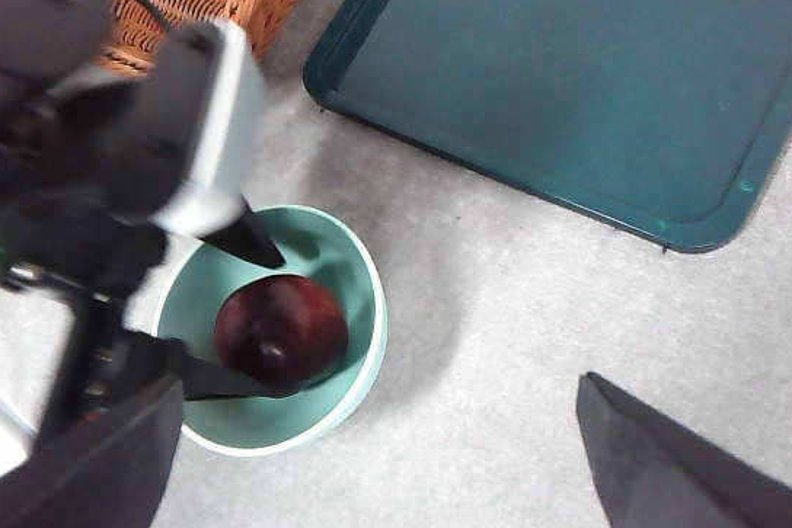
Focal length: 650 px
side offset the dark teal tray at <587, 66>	0.113 m to the right
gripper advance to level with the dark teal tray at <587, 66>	0.264 m
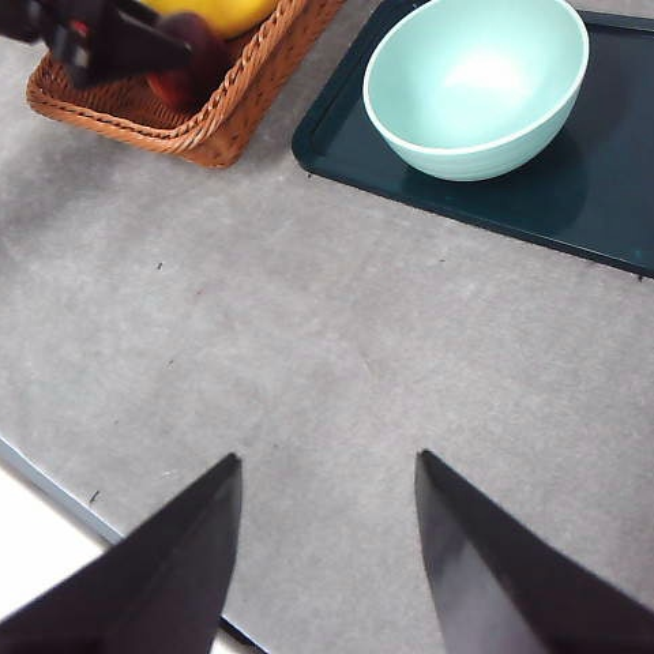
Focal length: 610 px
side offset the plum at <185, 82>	0.097 m to the left
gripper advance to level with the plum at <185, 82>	0.355 m
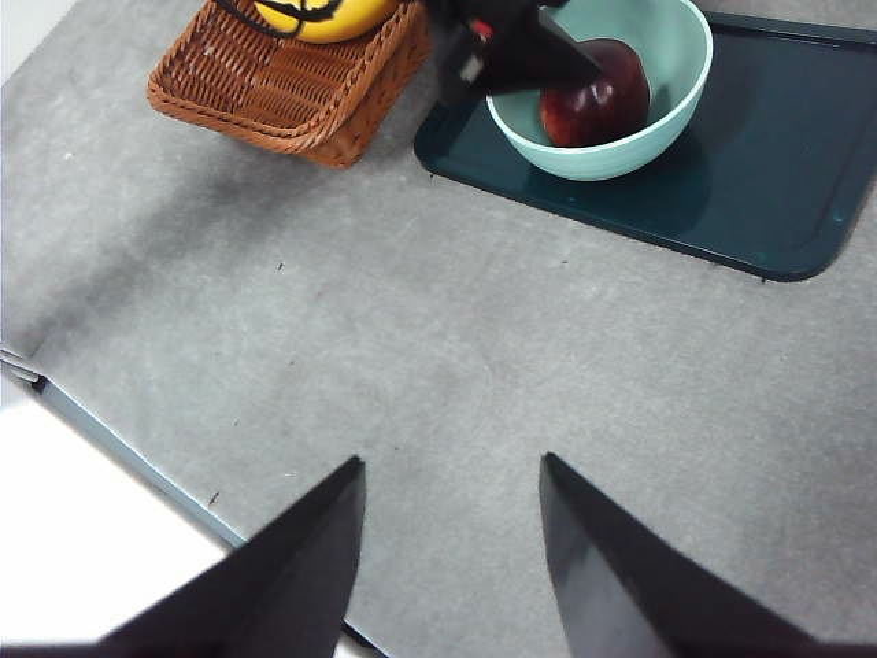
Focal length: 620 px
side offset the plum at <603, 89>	0.081 m to the right
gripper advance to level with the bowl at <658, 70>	0.286 m
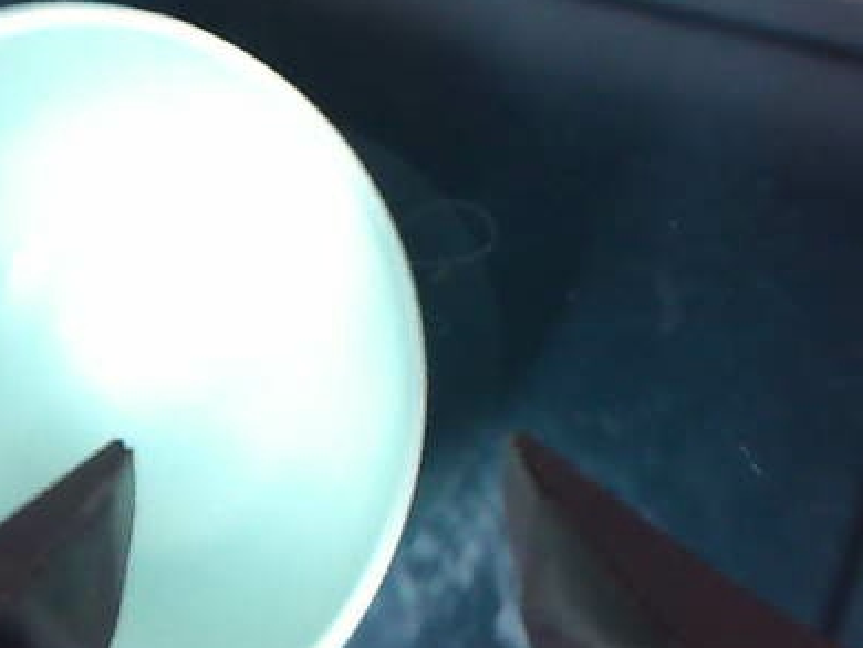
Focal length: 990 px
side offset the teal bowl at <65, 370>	0.053 m to the left
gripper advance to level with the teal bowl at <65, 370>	0.080 m
